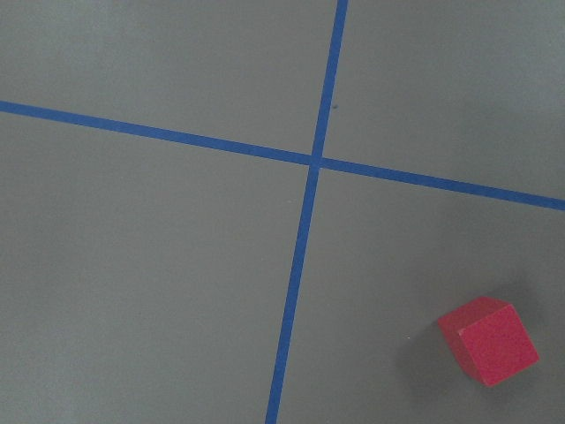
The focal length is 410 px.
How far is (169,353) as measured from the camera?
0.378m

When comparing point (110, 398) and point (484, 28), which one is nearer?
point (110, 398)

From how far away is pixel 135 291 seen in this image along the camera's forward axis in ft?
1.250

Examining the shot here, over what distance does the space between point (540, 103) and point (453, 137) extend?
3.64 inches

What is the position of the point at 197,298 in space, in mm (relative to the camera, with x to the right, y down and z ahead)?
(-79, 78, 381)

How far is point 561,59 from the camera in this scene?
0.398m

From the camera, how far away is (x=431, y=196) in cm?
38.8

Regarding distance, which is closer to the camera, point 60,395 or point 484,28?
point 60,395

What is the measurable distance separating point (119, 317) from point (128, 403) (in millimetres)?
78

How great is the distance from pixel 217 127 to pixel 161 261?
137 millimetres

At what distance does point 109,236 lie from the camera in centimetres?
38.4

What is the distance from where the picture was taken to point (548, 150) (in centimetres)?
39.2

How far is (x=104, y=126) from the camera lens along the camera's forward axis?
390mm

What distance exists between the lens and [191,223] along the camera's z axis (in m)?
0.385

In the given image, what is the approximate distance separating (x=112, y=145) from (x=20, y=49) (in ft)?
0.434

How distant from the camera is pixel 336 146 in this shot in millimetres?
391

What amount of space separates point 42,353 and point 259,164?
266 mm

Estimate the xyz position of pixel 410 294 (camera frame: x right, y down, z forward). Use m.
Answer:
(0.119, 0.075, 0.383)

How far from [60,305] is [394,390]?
31.9cm

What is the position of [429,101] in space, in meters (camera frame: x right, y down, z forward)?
(0.141, -0.108, 0.394)
